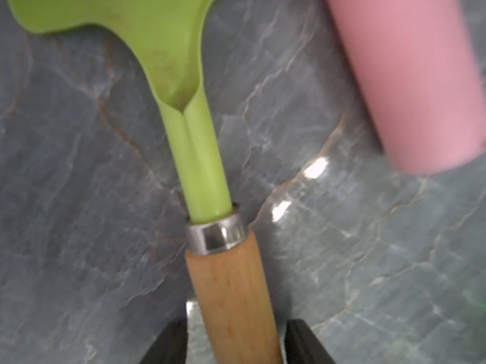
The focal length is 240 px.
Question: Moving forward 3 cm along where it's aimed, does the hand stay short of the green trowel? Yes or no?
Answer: no

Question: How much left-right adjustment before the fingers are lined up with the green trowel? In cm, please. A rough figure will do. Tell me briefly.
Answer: Around 2 cm to the left.

